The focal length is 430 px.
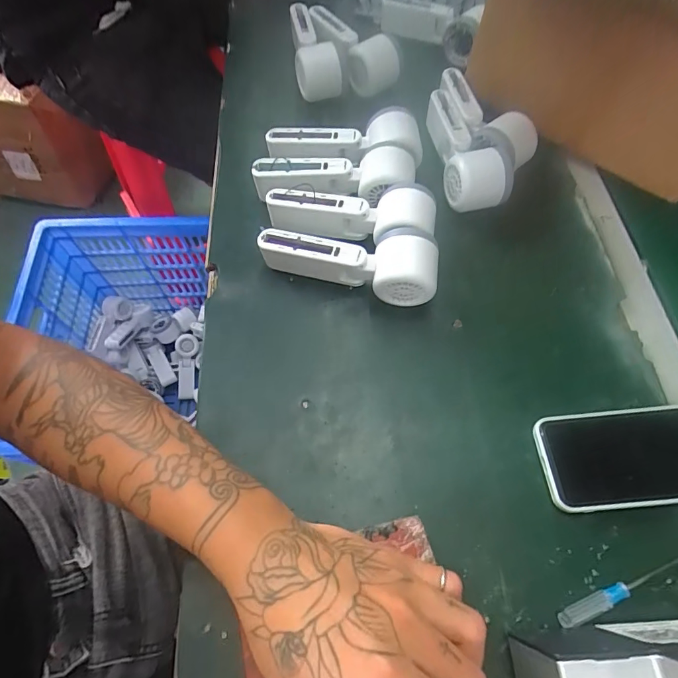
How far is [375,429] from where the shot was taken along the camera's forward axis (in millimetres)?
367

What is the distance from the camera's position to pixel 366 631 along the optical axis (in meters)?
0.208

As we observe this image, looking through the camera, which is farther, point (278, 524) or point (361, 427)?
point (361, 427)

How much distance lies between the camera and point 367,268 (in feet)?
1.259

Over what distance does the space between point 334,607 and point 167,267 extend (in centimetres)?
93.8

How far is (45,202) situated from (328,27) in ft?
4.099

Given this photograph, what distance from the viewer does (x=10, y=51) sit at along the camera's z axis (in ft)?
2.373

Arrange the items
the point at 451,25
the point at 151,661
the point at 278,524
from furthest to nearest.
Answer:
the point at 451,25 > the point at 151,661 > the point at 278,524

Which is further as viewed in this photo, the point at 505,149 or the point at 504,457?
the point at 505,149

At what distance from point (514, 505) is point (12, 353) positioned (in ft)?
1.272

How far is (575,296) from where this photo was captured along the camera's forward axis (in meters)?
0.414

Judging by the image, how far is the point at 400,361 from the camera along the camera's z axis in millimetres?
393

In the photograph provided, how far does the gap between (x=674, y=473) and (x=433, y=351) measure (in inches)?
8.11

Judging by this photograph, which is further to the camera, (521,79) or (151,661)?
(521,79)

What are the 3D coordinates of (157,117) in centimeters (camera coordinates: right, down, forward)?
(-30.1, -36.6, 70.3)

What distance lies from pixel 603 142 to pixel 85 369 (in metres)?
0.541

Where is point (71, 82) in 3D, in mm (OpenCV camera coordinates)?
(-448, -430, 712)

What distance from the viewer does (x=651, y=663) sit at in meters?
0.223

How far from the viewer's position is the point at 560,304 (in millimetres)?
413

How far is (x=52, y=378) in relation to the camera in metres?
0.296

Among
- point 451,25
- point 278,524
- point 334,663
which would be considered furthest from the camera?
point 451,25

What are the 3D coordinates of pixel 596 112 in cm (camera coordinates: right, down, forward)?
(27.1, -23.8, 44.8)

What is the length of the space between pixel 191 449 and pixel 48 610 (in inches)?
9.28
